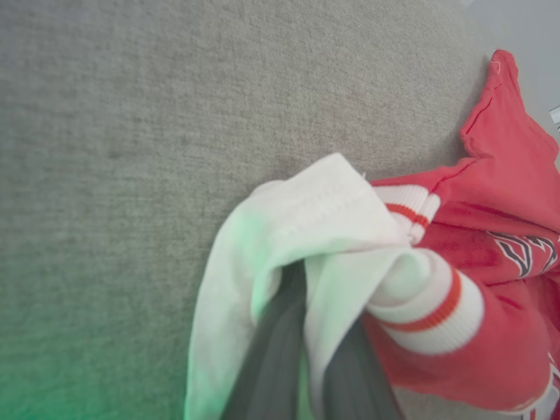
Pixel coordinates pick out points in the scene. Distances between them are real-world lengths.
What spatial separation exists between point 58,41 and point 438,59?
22.0 cm

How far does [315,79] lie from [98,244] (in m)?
0.102

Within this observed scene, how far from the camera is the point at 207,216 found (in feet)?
0.291

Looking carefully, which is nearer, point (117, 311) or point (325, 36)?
point (117, 311)

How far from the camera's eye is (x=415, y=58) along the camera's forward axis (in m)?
0.176

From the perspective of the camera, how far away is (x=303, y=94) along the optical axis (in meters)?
0.119

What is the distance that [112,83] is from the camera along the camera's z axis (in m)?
0.086

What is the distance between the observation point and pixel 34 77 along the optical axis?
0.255 feet

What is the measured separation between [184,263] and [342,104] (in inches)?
3.80

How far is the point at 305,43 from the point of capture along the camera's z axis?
127 millimetres

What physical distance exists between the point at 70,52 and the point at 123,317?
7.4 cm

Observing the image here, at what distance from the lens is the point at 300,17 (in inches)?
5.09

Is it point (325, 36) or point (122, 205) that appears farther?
point (325, 36)

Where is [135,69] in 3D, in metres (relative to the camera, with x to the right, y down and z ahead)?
(-0.043, -0.042, 0.089)

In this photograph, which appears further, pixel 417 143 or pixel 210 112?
pixel 417 143

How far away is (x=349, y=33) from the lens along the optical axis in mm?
145

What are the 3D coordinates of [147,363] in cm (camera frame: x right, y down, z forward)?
(-3.3, 3.9, 7.6)
